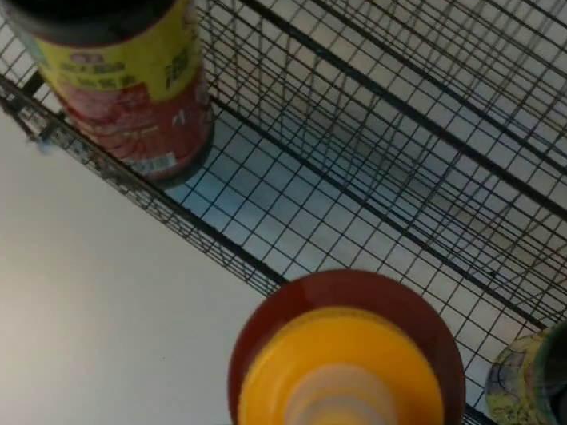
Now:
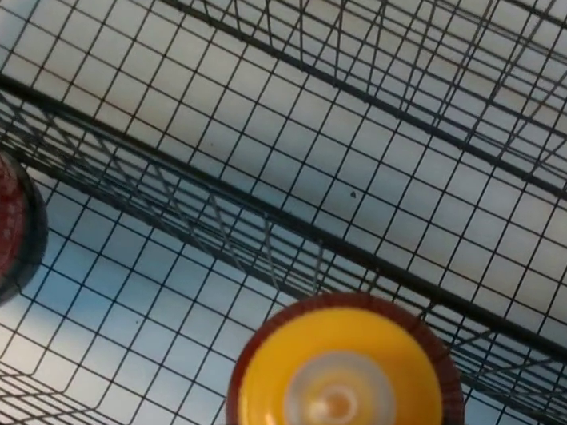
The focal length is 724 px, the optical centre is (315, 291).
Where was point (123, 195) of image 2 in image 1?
[262, 125]
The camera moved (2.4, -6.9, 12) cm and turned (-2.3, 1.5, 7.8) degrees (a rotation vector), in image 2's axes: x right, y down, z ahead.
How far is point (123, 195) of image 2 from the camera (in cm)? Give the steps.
In image 1: (262, 125)
Lens distortion: small
Corrected for the turn = (262, 125) rotated by (2.3, -1.5, -7.8) degrees = (218, 104)
Parallax in x = 218 - 123 = 95 px
Pixels from centre = 218 - 315 = -97 px
Depth = (focal length × move right - pixels from centre × move ahead) / parallax = (724 × 2.4 - (-97) × 12) / 95 = (1737.6 - (-1164)) / 95 = 2901.6 / 95 = 30.5 cm
